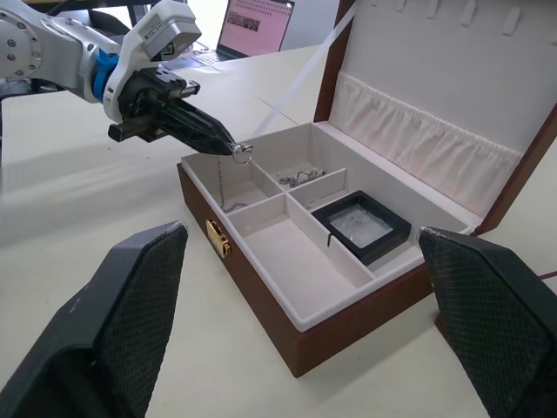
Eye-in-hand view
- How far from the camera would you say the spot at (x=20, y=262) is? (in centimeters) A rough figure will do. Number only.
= 31
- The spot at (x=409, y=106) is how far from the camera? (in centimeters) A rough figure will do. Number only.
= 32
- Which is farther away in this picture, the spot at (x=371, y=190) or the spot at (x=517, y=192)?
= spot at (x=371, y=190)
